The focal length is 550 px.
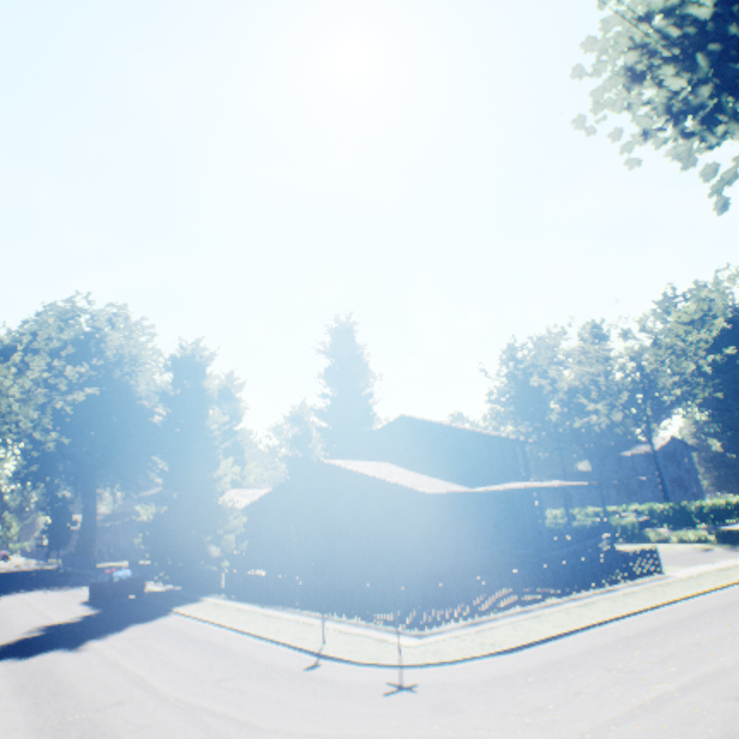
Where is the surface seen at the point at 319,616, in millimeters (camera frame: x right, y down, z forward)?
(-2021, 9291, 22092)

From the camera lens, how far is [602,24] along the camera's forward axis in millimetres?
9798

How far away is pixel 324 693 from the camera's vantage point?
42.8ft

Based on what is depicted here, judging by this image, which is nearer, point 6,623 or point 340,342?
point 6,623

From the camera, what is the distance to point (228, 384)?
6635 cm

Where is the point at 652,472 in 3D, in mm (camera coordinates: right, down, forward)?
(38471, 13526, 80440)

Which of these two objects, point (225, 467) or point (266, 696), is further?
point (225, 467)

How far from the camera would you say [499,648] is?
15.7 meters

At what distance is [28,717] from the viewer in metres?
12.6

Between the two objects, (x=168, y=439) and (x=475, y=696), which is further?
(x=168, y=439)

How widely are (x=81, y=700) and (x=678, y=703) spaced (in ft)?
42.3

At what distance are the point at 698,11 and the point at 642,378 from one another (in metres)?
58.7

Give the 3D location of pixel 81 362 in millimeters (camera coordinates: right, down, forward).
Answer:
(-32320, -947, 59384)

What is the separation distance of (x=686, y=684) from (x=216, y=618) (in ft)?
55.7

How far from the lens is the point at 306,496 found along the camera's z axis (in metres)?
32.6

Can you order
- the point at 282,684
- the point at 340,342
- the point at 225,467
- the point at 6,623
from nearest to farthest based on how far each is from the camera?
the point at 282,684 → the point at 6,623 → the point at 225,467 → the point at 340,342

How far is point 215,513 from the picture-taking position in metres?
34.1

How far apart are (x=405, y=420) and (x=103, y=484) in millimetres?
52963

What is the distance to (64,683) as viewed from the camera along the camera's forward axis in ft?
49.8

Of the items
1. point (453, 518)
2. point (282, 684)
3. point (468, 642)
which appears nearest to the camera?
point (282, 684)

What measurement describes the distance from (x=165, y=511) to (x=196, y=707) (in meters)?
22.4

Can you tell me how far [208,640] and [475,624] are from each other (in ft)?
29.5

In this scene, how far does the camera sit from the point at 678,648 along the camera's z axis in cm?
1508
